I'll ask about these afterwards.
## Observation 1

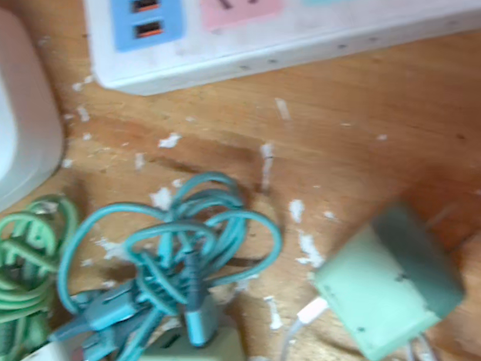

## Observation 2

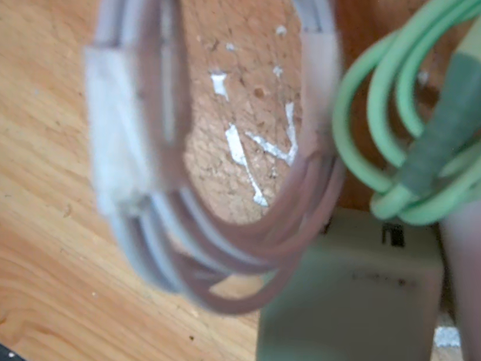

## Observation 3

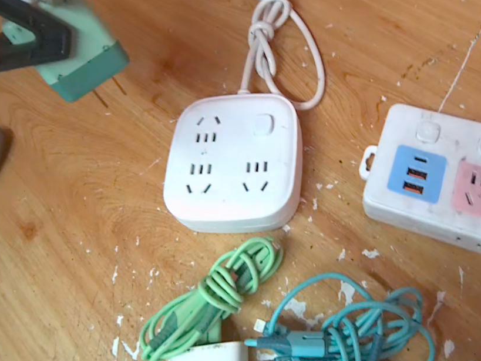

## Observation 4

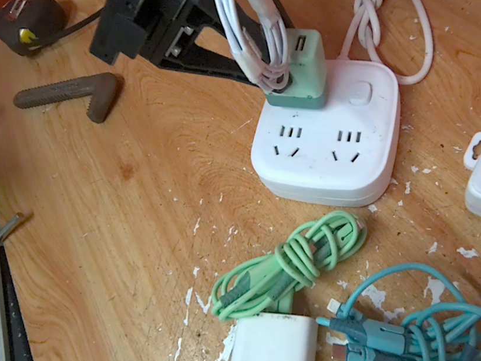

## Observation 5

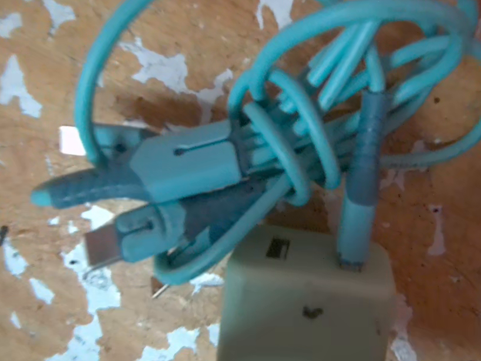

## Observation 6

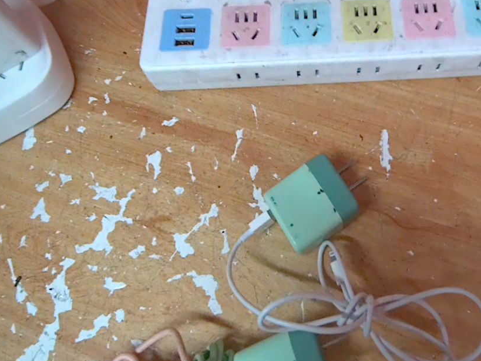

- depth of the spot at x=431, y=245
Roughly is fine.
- 23 cm
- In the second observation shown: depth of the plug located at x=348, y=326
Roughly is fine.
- 9 cm
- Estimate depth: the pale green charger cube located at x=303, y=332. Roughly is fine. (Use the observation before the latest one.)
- 9 cm
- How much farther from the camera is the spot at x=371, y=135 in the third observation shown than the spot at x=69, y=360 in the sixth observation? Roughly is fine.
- 4 cm
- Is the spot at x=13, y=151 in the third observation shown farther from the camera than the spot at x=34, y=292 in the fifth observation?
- yes
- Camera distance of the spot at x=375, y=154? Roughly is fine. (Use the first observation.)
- 16 cm
